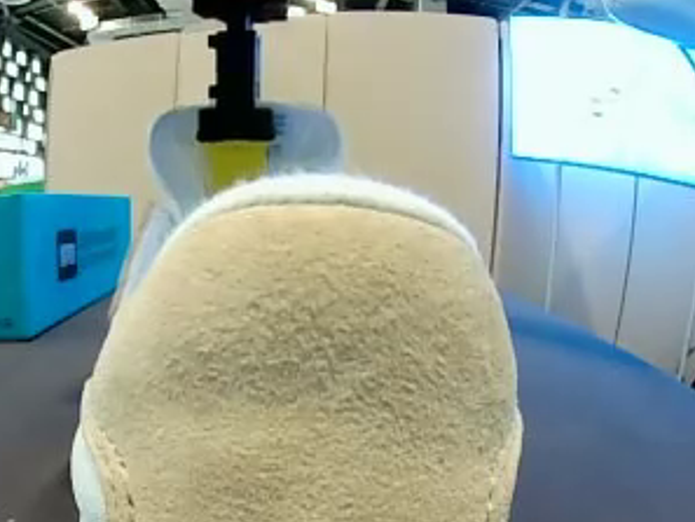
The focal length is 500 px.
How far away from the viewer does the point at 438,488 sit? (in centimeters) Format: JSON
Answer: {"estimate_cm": 6.3}
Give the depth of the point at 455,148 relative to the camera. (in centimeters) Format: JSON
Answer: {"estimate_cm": 221.9}
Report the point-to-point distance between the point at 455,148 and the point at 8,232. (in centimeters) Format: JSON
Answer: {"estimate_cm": 206.7}
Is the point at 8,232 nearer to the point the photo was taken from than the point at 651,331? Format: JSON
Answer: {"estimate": true}
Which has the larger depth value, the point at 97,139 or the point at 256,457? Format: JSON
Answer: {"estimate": "point at 97,139"}
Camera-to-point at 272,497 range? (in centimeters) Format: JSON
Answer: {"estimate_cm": 5.7}
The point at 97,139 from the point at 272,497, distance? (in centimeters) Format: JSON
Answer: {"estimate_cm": 281.9}
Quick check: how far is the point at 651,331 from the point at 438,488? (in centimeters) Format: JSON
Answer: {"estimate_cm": 284.5}
